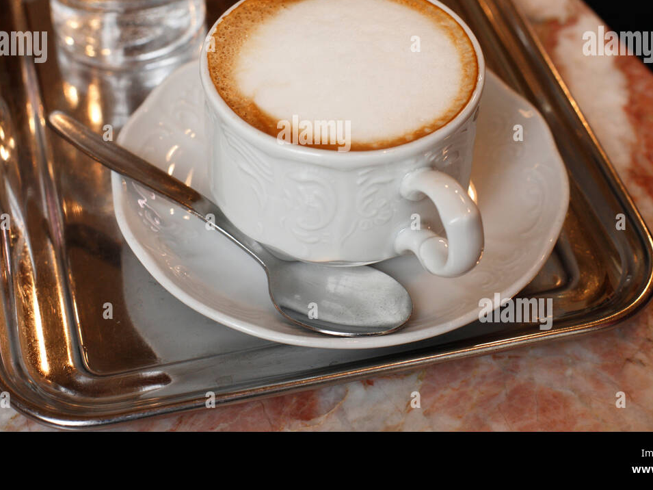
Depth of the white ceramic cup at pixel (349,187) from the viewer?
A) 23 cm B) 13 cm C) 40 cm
C
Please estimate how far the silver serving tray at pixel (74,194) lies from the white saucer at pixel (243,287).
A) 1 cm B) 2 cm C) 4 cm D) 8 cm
D
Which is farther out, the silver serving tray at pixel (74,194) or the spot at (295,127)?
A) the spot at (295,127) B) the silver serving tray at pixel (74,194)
B
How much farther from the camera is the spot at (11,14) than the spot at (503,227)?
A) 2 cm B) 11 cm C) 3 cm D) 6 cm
B
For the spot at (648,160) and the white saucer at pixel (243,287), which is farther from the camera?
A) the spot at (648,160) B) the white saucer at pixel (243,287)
A
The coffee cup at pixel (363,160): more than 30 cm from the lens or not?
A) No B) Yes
B
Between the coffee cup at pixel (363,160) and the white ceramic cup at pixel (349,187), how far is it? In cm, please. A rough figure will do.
1 cm
